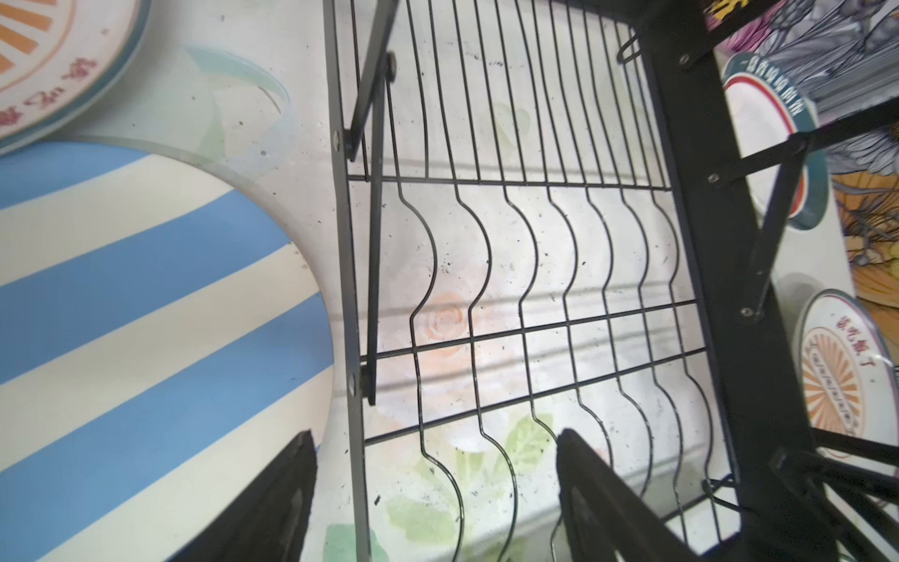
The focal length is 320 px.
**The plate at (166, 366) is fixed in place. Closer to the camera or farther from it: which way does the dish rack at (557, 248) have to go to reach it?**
Closer.

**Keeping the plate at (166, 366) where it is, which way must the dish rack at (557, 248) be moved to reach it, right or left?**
Left.

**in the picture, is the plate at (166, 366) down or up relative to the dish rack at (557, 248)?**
Down.

